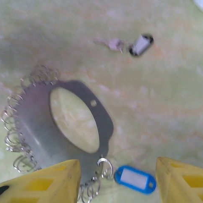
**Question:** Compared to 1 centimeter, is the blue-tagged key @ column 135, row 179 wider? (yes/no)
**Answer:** Yes.

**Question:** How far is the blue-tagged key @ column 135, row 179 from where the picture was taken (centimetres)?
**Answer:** 19.5 centimeters.

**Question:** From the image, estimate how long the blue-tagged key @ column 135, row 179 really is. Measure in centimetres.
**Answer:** 5.0 centimeters.

